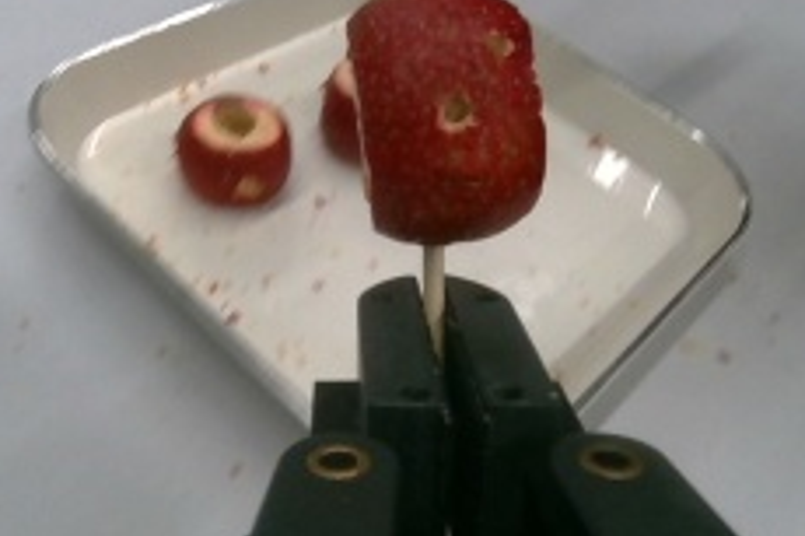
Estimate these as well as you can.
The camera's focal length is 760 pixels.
Ignoring horizontal offset, is the tray at (607, 264) down or up from the red cored fruit at (236, 131) in the frame?
Answer:
Down.
Right or left? Which way must the red cored fruit at (236, 131) be moved for it to appear horizontally centred in the photo?
Answer:
Right.
Which horizontal direction in the frame leads the tray at (607, 264) to the red cored fruit at (236, 131)?
Answer:
Left.
Do you think the red cored fruit at (236, 131) is narrow enough for the gripper fingers if they open to 10 mm?
Answer:
No.
